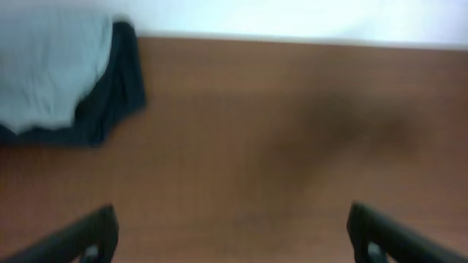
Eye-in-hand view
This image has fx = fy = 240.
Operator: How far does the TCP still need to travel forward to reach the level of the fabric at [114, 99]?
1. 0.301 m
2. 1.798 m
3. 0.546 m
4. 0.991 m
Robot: 1
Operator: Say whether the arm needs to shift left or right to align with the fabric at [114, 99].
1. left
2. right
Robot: 1
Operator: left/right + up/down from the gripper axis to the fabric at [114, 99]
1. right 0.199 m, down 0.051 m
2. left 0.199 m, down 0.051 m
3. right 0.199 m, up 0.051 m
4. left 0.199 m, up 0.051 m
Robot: 2
